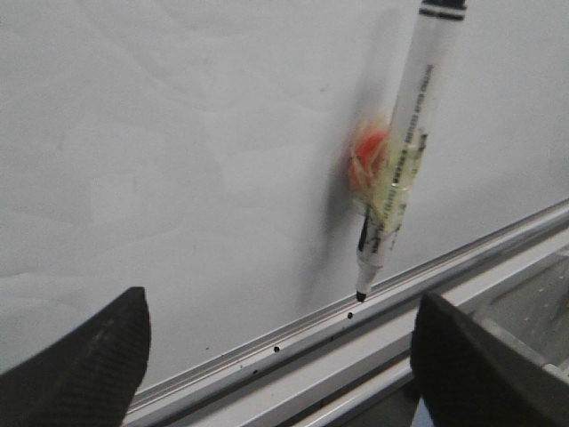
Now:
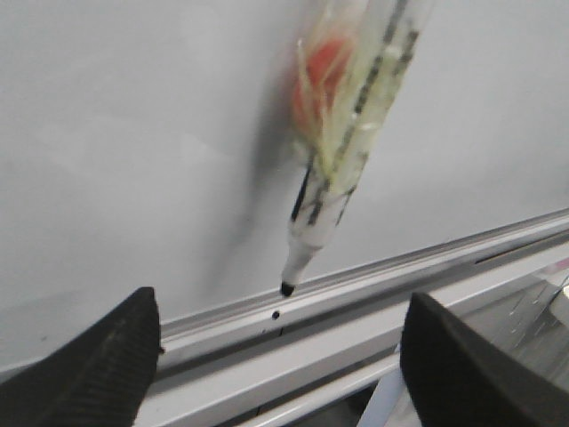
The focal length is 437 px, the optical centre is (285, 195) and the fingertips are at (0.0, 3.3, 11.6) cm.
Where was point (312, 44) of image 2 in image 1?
[359, 143]
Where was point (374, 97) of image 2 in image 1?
[405, 172]
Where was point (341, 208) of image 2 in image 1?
[393, 239]
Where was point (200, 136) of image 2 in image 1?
[289, 208]
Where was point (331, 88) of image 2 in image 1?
[376, 169]
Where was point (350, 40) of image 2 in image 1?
[384, 138]
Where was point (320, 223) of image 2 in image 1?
[380, 251]
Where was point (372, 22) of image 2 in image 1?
[397, 132]
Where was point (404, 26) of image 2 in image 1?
[418, 132]
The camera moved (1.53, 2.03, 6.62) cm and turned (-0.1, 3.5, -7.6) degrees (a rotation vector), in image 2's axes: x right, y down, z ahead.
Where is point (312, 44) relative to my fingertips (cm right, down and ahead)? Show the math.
In image 1: (359, 143)
Lens distortion: small
Corrected for the turn = (359, 143) rotated by (0.1, -3.5, 7.6) degrees = (338, 151)
Parallax in y = 151 - 44 = 107 px
Pixels from centre = 151 - 195 = -44 px
Depth = (focal length · move down - pixels from centre · move ahead) / parallax = (437 · 2.03 - (-44) · 6.62) / 107 = (887.11 - (-291.28)) / 107 = 1178.39 / 107 = 11.0 cm
Right of the camera = (x - centre x) · depth / focal length = (312 - 285) · 11.0 / 437 = 0.7 cm
Down from the camera = (y - centre y) · depth / focal length = (44 - 195) · 11.0 / 437 = -3.8 cm
From the fingertips = (right, down, depth) - fingertips = (0.7, -3.8, 11.0) - (0.0, 3.3, 11.6) = (0.7, -7.1, -0.6) cm
Between the fingers? no
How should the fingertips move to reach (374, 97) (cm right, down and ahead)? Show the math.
In image 1: (405, 172)
Lens distortion: small
Corrected for the turn = (405, 172) rotated by (0.1, -3.5, 7.6) degrees = (379, 186)
Parallax in y = 186 - 97 = 89 px
Pixels from centre = 186 - 195 = -9 px
Depth = (focal length · move down - pixels from centre · move ahead) / parallax = (437 · 2.03 - (-9) · 6.62) / 89 = (887.11 - (-59.58)) / 89 = 946.69 / 89 = 10.6 cm
Right of the camera = (x - centre x) · depth / focal length = (374 - 285) · 10.6 / 437 = 2.2 cm
Down from the camera = (y - centre y) · depth / focal length = (97 - 195) · 10.6 / 437 = -2.4 cm
From the fingertips = (right, down, depth) - fingertips = (2.2, -2.4, 10.6) - (0.0, 3.3, 11.6) = (2.2, -5.7, -1.0) cm
Between the fingers? no
